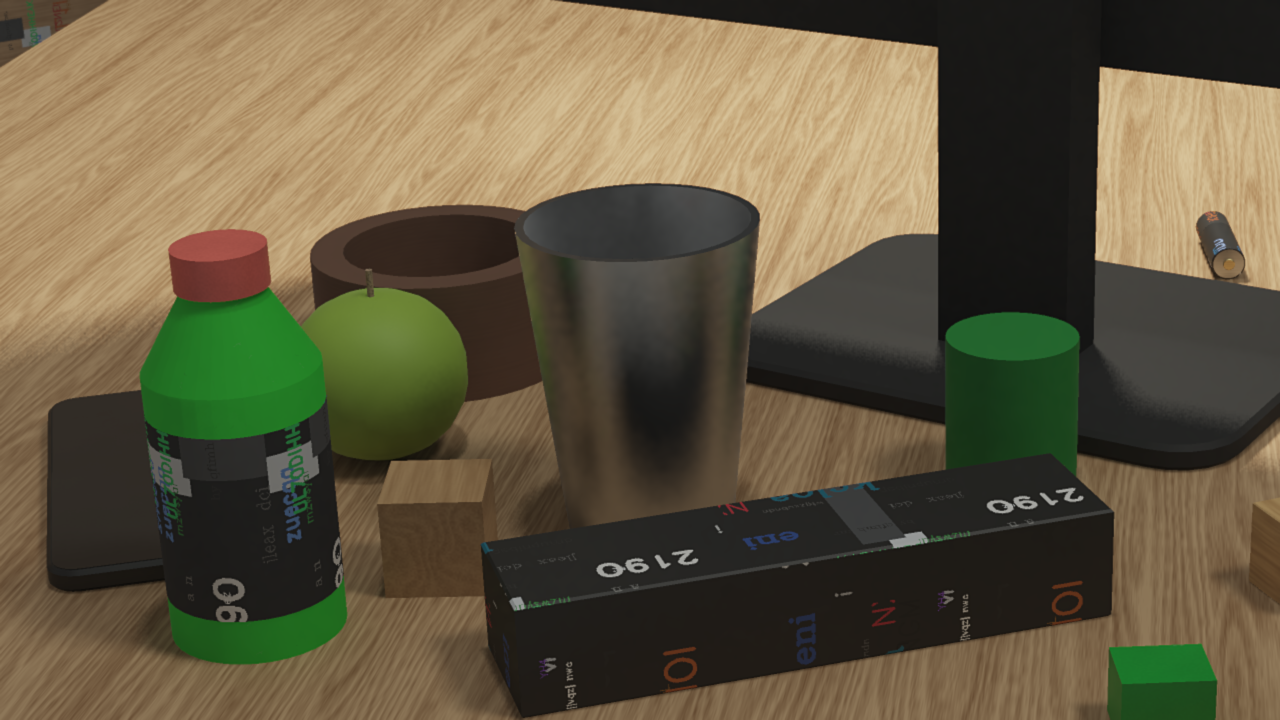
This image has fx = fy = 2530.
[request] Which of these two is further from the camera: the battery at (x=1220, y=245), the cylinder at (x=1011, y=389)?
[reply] the battery
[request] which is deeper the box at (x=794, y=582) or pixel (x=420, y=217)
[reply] pixel (x=420, y=217)
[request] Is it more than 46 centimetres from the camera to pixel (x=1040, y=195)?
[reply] yes
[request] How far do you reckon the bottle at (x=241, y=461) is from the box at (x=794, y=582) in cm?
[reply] 17.1 centimetres
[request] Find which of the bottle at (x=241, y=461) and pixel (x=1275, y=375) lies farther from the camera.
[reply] pixel (x=1275, y=375)
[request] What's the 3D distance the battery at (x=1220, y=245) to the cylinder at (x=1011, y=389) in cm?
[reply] 25.6 centimetres
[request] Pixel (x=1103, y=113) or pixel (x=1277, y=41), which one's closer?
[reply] pixel (x=1277, y=41)
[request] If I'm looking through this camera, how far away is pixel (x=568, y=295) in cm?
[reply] 81.1 centimetres
